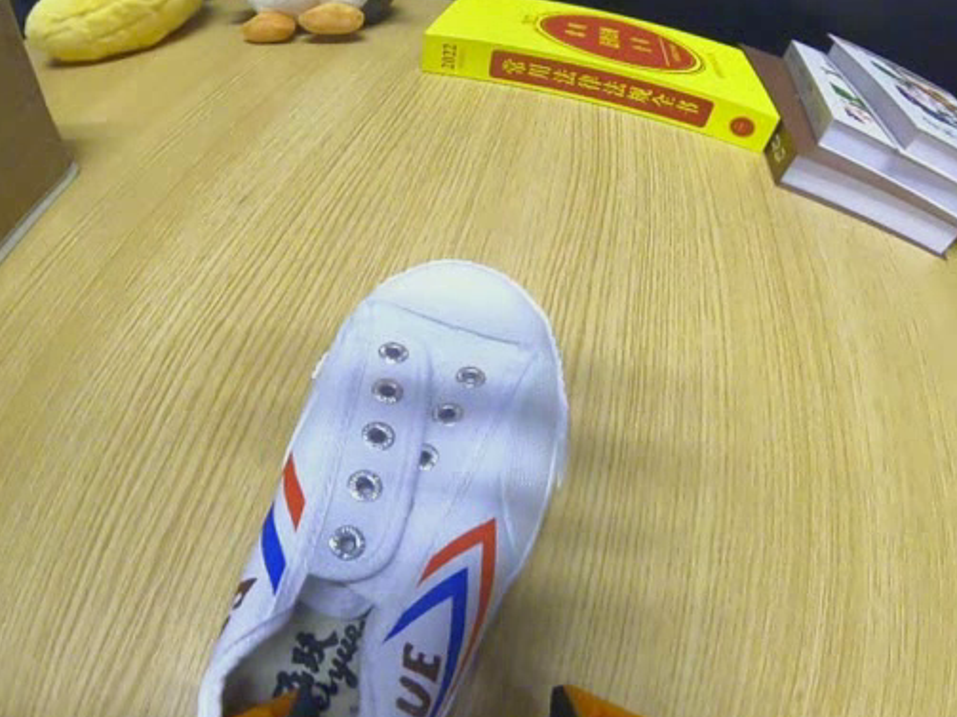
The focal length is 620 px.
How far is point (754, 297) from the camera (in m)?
0.29
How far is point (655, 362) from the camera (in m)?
0.26
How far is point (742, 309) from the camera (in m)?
0.28
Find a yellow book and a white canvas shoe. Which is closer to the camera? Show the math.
Yellow book: pixel (508, 38), depth ~ 34.1 cm
White canvas shoe: pixel (423, 461), depth ~ 17.9 cm
Compare the depths: 17.9 < 34.1
Closer: white canvas shoe
